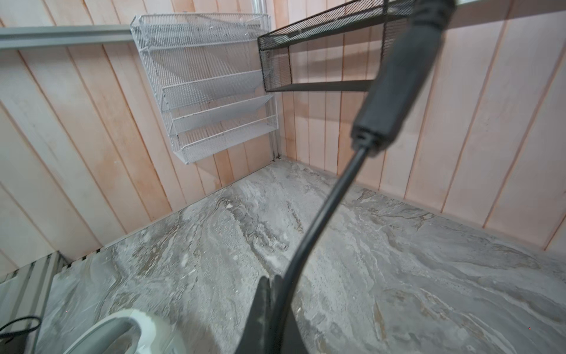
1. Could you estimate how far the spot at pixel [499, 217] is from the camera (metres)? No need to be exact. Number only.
0.39
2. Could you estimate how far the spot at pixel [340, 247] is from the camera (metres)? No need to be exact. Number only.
0.39
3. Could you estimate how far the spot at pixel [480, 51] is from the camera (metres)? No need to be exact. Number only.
0.34
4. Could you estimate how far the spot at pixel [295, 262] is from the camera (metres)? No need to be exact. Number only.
0.07
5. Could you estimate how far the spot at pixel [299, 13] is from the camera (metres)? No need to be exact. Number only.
0.57
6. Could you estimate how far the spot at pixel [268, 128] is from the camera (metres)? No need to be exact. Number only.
0.65
